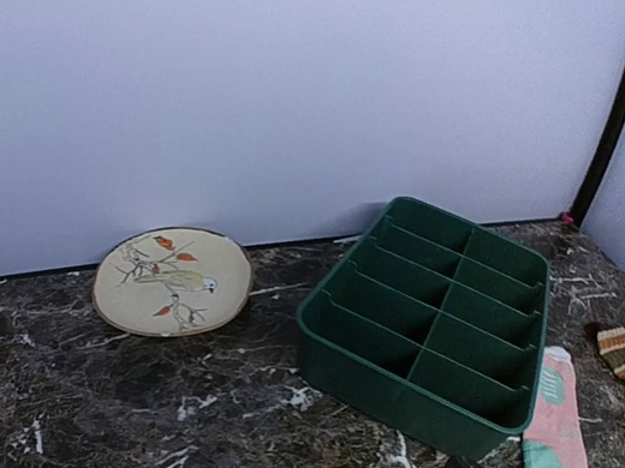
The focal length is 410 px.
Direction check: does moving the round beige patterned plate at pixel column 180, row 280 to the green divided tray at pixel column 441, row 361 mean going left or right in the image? Right.
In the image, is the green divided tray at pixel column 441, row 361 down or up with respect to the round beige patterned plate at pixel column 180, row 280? Down.
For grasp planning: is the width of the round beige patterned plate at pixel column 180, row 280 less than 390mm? Yep.
